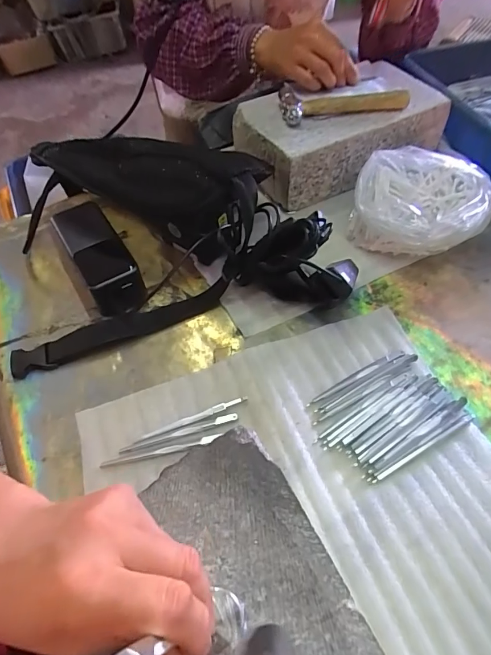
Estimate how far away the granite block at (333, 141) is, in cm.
53.2
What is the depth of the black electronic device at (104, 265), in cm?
43.7
